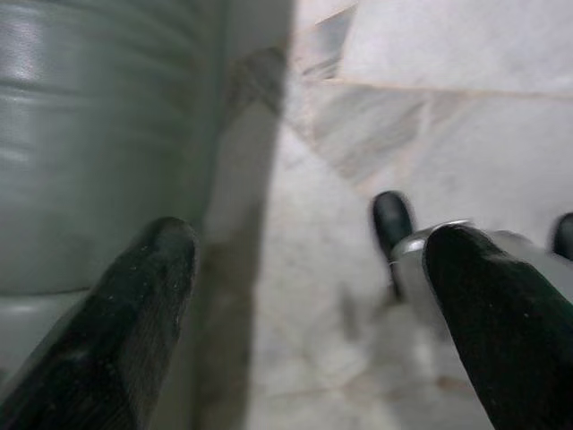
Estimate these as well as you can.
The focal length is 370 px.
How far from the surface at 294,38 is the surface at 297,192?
The Euclidean distance from the surface at 297,192 to the surface at 294,38 measures 26.9 centimetres.
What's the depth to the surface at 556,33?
Along the camera's viewing axis, the surface at 556,33 is 57.4 centimetres out.
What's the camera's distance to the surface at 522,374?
The depth of the surface at 522,374 is 6.5 centimetres.
